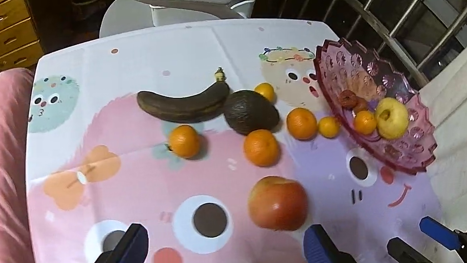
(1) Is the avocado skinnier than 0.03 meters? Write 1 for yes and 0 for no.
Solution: 0
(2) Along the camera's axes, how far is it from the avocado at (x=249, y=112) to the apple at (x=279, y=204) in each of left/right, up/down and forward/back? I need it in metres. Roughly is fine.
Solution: 0.02 right; 0.10 down; 0.06 back
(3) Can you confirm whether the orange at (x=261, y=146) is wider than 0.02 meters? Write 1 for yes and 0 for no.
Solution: 1
